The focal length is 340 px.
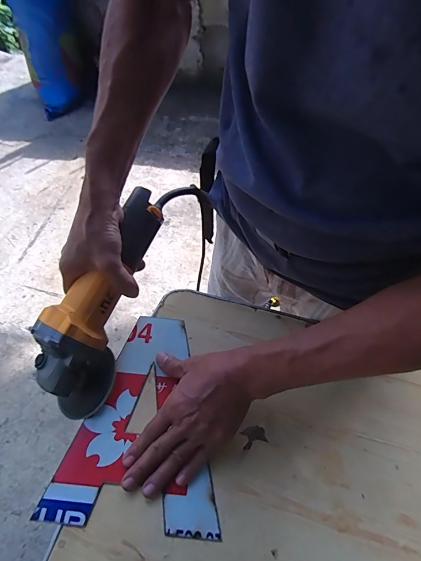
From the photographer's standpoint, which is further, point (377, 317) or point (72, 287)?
point (72, 287)

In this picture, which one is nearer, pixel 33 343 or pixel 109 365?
pixel 109 365

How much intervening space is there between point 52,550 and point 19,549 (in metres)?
0.85

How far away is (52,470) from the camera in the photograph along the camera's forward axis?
41.30 inches

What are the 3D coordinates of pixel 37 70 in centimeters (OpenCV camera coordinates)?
(-100.2, -121.5, 195.8)

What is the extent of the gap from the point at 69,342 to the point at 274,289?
0.932ft

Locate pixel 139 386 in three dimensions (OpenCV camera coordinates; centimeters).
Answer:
(-9.2, 13.7, 43.7)

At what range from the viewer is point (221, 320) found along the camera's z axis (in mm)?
491

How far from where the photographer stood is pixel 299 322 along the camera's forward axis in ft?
1.61

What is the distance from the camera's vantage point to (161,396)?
43.1 centimetres

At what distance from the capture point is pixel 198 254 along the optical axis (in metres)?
1.50

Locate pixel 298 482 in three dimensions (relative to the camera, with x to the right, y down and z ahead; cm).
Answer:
(9.9, 23.0, 38.9)

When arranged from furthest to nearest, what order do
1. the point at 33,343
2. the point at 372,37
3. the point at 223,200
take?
the point at 33,343 > the point at 223,200 > the point at 372,37

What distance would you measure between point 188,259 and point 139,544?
1188mm

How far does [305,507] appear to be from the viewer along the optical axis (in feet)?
1.23

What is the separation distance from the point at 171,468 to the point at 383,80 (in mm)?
393

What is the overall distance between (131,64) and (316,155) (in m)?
0.23

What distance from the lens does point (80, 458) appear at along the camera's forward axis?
0.39m

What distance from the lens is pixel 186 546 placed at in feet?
1.15

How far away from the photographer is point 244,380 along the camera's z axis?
350 millimetres

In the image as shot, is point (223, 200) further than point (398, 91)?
Yes

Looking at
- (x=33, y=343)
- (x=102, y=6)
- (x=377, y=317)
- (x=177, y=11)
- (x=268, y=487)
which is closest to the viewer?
(x=377, y=317)

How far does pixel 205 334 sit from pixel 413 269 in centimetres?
27.2
